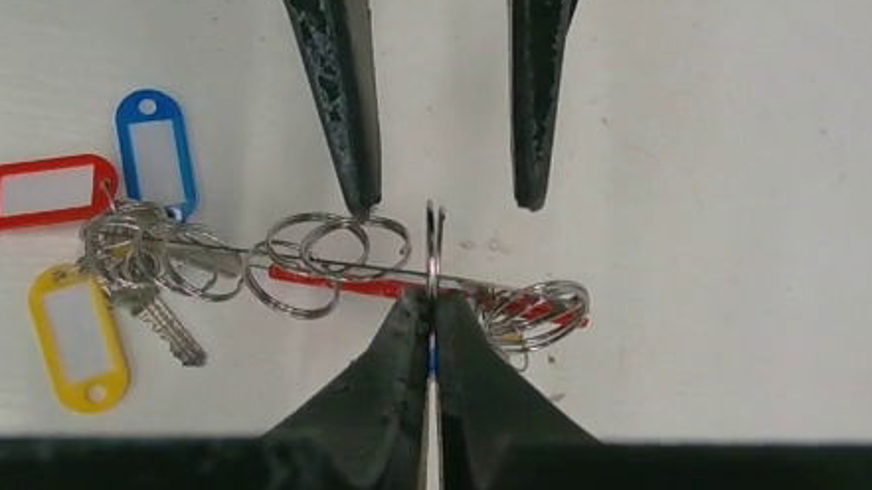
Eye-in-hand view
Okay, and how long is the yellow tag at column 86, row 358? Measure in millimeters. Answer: Probably 49 mm.
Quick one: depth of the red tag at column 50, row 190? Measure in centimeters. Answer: Maybe 25.0 cm.
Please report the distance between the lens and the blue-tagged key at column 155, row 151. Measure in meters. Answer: 0.266 m from the camera.
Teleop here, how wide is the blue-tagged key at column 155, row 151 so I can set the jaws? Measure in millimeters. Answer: About 23 mm, judging by the image.
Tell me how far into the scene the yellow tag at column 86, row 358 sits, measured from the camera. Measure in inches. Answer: It's about 9.8 in away.
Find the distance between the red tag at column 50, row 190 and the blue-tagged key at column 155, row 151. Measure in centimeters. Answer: I get 3.6 cm.
